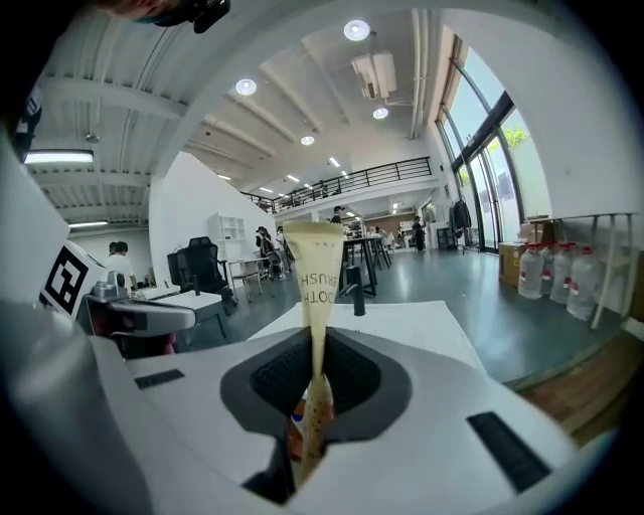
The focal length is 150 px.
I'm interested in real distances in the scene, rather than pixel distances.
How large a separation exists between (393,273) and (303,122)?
22.324 feet

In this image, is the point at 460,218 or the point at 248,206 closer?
the point at 460,218

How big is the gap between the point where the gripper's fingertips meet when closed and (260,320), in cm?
177.8

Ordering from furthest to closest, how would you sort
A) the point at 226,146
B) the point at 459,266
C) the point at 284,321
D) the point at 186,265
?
the point at 226,146 → the point at 459,266 → the point at 186,265 → the point at 284,321

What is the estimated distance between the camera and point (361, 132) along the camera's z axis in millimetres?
5415

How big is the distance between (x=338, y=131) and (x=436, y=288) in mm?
7300

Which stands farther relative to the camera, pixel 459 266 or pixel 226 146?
pixel 226 146

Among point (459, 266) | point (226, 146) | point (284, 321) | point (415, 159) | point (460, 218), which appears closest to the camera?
point (284, 321)

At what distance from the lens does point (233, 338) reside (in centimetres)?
120.6

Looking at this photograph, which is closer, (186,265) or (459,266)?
(186,265)

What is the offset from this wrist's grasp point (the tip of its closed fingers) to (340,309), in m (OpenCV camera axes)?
(0.075, 0.164, 0.460)

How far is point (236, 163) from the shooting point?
692.9 cm

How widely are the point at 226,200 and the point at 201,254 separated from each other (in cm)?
249.6

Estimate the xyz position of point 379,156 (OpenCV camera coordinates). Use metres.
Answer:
(2.341, -4.024, 5.418)

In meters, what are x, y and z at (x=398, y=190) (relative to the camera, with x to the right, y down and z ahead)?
(2.869, -2.388, 5.145)

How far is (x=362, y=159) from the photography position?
18.941ft

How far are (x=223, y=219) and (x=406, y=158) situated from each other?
6682 millimetres

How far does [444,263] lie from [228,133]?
8.776 m

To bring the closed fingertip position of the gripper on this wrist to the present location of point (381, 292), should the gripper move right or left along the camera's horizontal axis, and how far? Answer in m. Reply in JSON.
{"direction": "right", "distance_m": 0.792}

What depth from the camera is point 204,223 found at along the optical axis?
119.31 inches

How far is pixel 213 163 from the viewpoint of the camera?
607.6cm

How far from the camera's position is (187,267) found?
1.784 m

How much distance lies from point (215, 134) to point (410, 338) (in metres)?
8.291

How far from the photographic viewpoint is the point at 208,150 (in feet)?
17.281

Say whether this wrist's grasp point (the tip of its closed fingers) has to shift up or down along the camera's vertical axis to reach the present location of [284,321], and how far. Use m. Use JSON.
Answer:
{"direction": "down", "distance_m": 0.207}

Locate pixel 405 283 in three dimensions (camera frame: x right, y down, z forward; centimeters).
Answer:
(122.3, 44.4, 208.1)

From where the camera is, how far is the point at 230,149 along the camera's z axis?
5.857m
